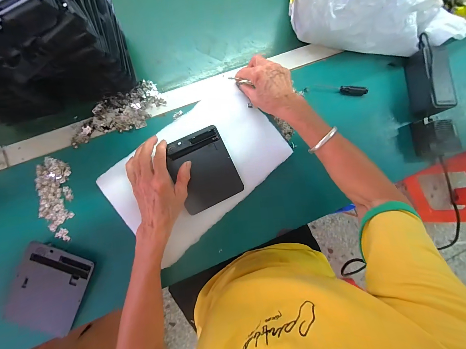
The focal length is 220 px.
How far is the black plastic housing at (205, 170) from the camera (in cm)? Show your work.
Edge pixels: (185, 136), (218, 203)
Real size ~ 13.6 cm
Size in pixels = sqrt((218 - 185)**2 + (203 - 136)**2) = 75 px
Distance = focal length * real size / size in pixels = 220 * 13.6 / 75 = 39.9 cm
